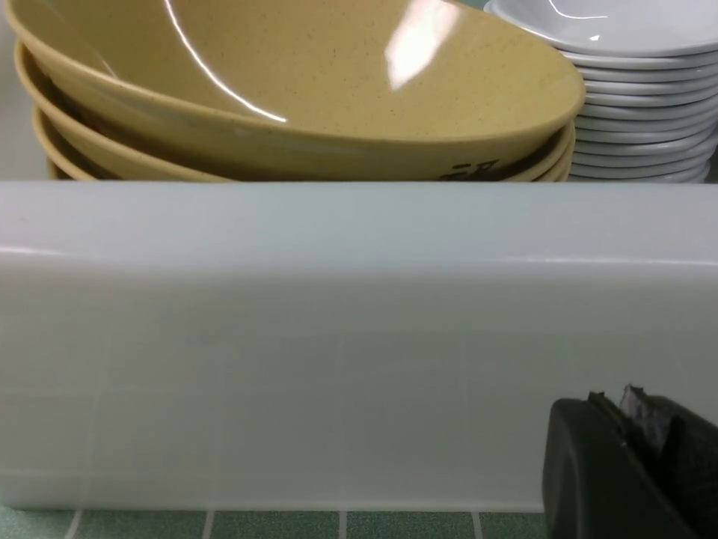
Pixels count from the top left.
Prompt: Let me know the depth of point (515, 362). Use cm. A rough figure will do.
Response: 17 centimeters.

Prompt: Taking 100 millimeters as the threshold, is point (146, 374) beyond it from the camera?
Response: Yes.

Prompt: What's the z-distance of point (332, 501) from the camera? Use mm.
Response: 245 millimeters.

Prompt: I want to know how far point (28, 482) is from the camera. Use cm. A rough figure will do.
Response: 24 centimeters.

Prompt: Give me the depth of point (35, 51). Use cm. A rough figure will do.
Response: 21 centimeters.

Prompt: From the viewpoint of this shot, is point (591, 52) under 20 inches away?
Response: Yes.

